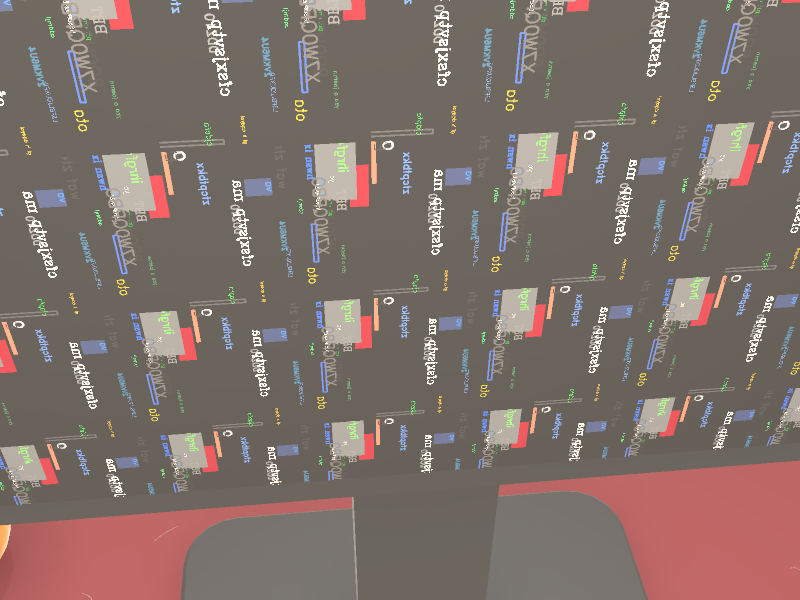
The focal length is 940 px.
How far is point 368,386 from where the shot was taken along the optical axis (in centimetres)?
29.7

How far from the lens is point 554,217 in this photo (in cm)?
26.0

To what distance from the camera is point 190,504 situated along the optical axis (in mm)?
327

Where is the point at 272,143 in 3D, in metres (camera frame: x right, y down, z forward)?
(-0.032, -0.039, 0.236)

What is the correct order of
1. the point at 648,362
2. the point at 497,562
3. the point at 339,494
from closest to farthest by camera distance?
the point at 648,362
the point at 339,494
the point at 497,562

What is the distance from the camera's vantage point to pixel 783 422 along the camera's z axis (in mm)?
330

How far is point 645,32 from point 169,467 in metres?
0.201

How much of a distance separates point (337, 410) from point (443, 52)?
12.7 centimetres

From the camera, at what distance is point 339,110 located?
232 mm

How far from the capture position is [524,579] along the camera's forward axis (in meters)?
0.450

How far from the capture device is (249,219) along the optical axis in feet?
0.820

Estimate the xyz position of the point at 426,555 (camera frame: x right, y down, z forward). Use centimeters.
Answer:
(1.1, 10.3, 37.9)

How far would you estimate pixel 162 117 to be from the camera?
228mm

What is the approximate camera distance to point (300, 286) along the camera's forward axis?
0.267 metres

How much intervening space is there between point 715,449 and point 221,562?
24.4cm

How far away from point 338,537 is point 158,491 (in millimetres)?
165

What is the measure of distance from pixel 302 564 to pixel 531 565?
0.111m

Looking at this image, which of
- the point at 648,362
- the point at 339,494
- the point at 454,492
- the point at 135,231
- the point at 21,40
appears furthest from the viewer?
the point at 454,492

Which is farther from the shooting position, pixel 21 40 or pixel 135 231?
pixel 135 231

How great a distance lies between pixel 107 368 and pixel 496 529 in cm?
25.3

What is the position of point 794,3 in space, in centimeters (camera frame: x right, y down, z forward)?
(9.5, -7.1, 22.5)

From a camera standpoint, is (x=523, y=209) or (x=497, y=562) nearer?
(x=523, y=209)
